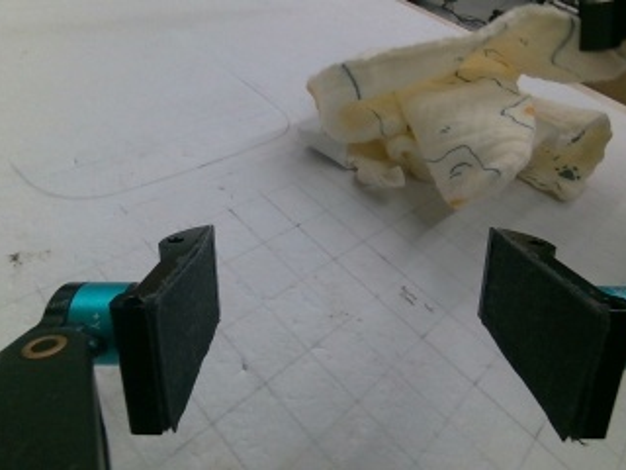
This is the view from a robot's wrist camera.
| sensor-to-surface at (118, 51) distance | 274 millimetres |
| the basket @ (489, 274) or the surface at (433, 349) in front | Can't see any basket |
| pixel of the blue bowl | No blue bowl visible |
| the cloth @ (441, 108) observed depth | 192 millimetres |
